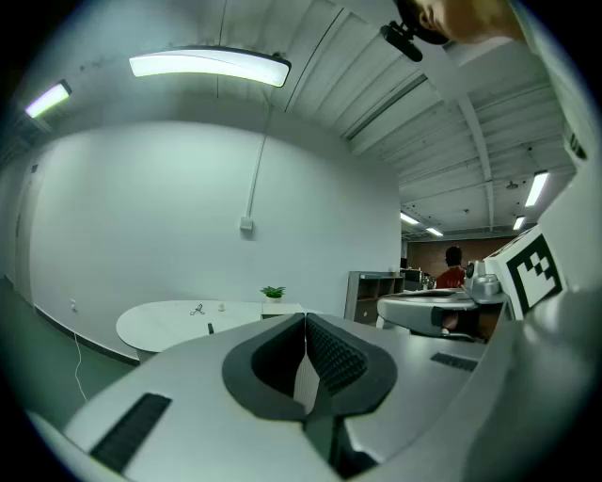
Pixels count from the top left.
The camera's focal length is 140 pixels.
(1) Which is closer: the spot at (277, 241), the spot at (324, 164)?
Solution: The spot at (277, 241) is closest.
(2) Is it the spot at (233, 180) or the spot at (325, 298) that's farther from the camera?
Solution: The spot at (325, 298) sits farther back.
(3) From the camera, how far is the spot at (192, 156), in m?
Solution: The depth is 0.9 metres.
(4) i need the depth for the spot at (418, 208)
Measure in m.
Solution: About 3.4 metres.
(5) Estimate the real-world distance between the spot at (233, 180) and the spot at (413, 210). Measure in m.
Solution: approx 4.6 metres
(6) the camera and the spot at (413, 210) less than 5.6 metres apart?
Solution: yes
